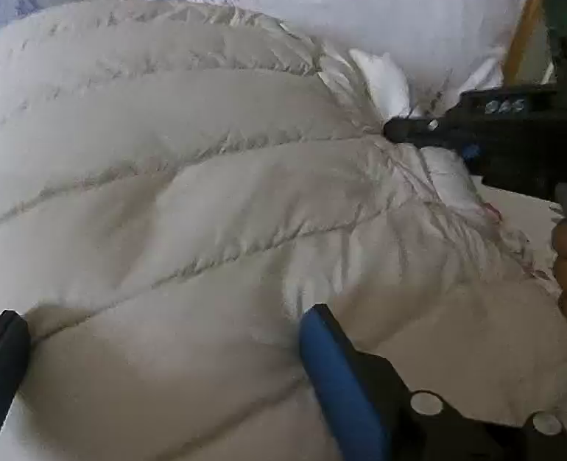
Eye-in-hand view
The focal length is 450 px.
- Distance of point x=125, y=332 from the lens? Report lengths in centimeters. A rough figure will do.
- around 11 cm
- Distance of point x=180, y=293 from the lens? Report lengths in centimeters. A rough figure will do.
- around 12 cm
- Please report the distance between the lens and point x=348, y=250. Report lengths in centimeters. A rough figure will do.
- around 15 cm
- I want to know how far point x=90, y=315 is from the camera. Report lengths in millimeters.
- around 111 mm
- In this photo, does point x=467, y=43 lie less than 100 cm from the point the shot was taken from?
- yes
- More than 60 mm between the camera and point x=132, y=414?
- yes
